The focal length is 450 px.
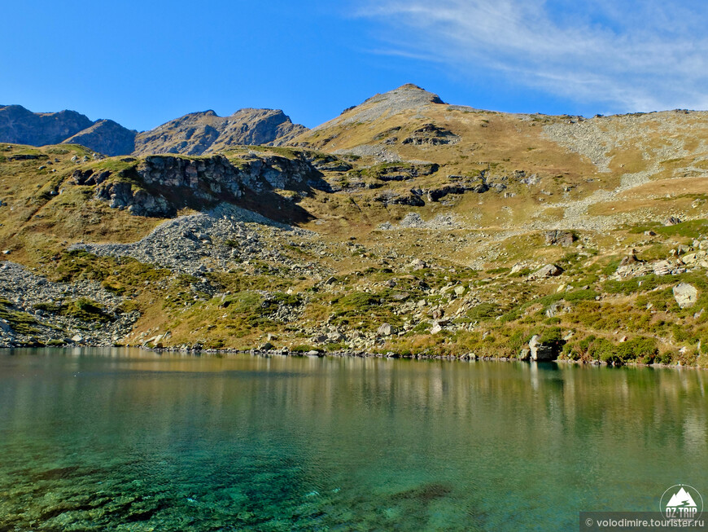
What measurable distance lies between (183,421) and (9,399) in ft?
43.4

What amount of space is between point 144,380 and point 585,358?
141 feet

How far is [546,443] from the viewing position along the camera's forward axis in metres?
19.0

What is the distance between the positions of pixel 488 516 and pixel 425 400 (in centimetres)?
1659

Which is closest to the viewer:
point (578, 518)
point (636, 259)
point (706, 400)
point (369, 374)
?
point (578, 518)

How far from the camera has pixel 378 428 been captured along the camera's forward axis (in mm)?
21812

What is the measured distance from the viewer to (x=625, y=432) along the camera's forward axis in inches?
806

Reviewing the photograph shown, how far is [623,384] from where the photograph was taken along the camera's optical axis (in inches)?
1314

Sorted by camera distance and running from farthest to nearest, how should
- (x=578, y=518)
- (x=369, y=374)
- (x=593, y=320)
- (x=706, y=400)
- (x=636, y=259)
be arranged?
(x=636, y=259), (x=593, y=320), (x=369, y=374), (x=706, y=400), (x=578, y=518)

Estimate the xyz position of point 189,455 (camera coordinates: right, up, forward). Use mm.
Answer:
(-6317, -7268, 17438)

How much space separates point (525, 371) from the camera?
43188mm

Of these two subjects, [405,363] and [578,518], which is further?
[405,363]

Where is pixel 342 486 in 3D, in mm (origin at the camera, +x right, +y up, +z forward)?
(-374, -6988, 14414)

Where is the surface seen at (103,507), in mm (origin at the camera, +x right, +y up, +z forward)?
(-6992, -6730, 12711)

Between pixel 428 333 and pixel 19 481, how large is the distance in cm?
5290

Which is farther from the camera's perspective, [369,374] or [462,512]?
[369,374]

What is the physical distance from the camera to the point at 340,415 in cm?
2464

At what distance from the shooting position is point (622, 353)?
4512 cm

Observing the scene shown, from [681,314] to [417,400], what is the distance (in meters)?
31.3

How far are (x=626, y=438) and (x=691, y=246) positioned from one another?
55.8 m

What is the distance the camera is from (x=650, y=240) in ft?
242

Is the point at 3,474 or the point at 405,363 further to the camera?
the point at 405,363

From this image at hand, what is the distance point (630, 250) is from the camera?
6750 centimetres
